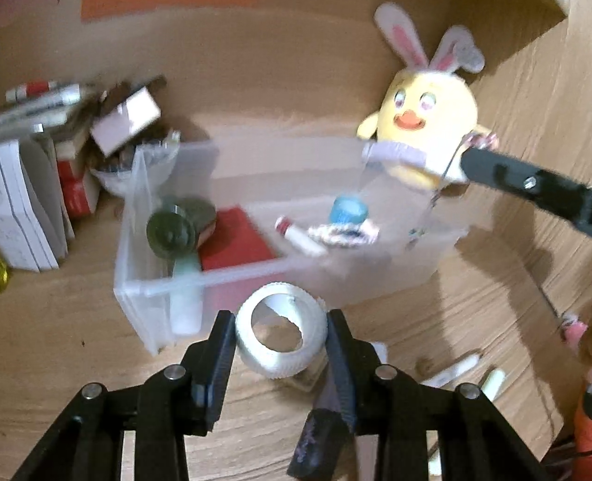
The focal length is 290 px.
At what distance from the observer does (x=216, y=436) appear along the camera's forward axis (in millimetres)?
141

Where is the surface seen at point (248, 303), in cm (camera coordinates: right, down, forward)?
(-2.1, 2.8, 12.1)

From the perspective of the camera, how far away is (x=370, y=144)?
0.313 metres

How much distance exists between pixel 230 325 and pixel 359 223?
212mm

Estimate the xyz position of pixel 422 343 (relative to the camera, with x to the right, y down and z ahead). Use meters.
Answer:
(0.107, 0.086, 0.213)

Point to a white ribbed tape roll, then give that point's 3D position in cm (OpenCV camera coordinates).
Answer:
(277,341), at (-1.3, 7.4, 19.9)

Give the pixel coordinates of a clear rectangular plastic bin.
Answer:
(152,289)

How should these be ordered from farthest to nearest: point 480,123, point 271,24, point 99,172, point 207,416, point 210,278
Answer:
point 480,123
point 271,24
point 99,172
point 210,278
point 207,416

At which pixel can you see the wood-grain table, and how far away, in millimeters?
(490, 271), 293 millimeters

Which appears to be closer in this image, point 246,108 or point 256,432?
point 256,432

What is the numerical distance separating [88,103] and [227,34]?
0.585ft

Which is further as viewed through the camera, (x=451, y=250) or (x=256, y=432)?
(x=451, y=250)

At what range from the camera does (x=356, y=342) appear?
9.5 centimetres

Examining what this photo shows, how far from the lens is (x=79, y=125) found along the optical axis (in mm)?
200

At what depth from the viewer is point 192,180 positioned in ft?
0.863

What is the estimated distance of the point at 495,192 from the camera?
35.1cm

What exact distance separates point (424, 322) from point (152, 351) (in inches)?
8.75

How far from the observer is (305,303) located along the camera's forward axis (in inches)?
4.79

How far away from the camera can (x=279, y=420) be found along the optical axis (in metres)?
0.157

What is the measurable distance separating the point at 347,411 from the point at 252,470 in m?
0.111
